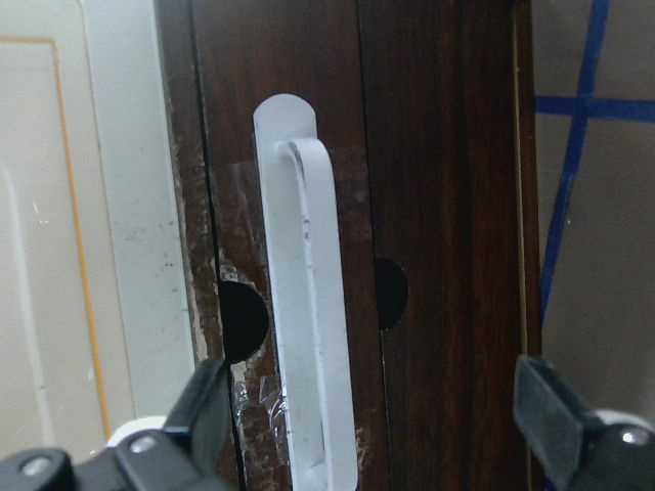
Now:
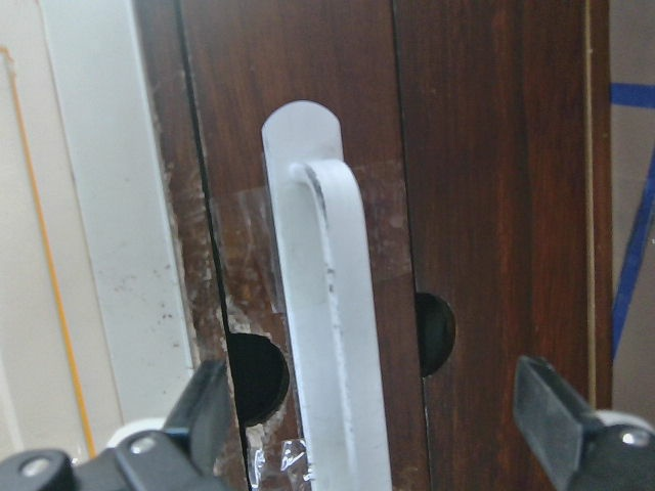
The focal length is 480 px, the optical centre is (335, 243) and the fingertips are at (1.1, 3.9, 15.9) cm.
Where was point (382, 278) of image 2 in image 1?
[347, 243]
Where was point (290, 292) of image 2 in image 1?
[271, 248]
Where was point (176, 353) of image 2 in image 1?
[175, 297]
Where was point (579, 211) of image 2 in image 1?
[510, 197]
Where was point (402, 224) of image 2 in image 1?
[365, 199]
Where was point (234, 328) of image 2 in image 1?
[225, 277]
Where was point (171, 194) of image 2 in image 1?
[178, 162]
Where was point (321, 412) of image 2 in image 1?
[295, 352]
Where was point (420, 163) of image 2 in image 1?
[379, 150]
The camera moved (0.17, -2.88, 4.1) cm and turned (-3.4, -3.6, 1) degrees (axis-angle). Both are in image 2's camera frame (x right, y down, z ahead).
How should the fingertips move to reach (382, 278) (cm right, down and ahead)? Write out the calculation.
Match in image 1: (347, 243)
Lens distortion: small
With the camera's turn undone = (347, 243) rotated by (3.4, 3.6, -1) degrees = (377, 214)
Shift in y = 214 - 278 = -64 px
Pixels from centre = 214 - 243 = -29 px
Depth = (focal length * move down - pixels from centre * move ahead) / shift = (480 * (-2.88) - (-29) * 4.1) / (-64) = (-1382.4 - (-118.9)) / (-64) = -1263.5 / (-64) = 19.7 cm
Right of the camera = (x - centre x) * depth / focal length = (382 - 335) * 19.7 / 480 = 1.9 cm
Down from the camera = (y - centre y) * depth / focal length = (278 - 243) * 19.7 / 480 = 1.4 cm
Offset = (right, down, depth) - fingertips = (1.9, 1.4, 19.7) - (1.1, 3.9, 15.9) = (0.8, -2.5, 3.8) cm
Between the fingers? no
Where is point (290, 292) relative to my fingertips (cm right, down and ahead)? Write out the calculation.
Match in image 1: (271, 248)
Lens distortion: small
With the camera's turn undone = (271, 248) rotated by (3.4, 3.6, -1) degrees = (301, 220)
Shift in y = 220 - 292 = -72 px
Pixels from centre = 220 - 243 = -23 px
Depth = (focal length * move down - pixels from centre * move ahead) / shift = (480 * (-2.88) - (-23) * 4.1) / (-72) = (-1382.4 - (-94.3)) / (-72) = -1288.1 / (-72) = 17.9 cm
Right of the camera = (x - centre x) * depth / focal length = (290 - 335) * 17.9 / 480 = -1.7 cm
Down from the camera = (y - centre y) * depth / focal length = (292 - 243) * 17.9 / 480 = 1.8 cm
Offset = (right, down, depth) - fingertips = (-1.7, 1.8, 17.9) - (1.1, 3.9, 15.9) = (-2.8, -2.1, 2.0) cm
Between the fingers? no
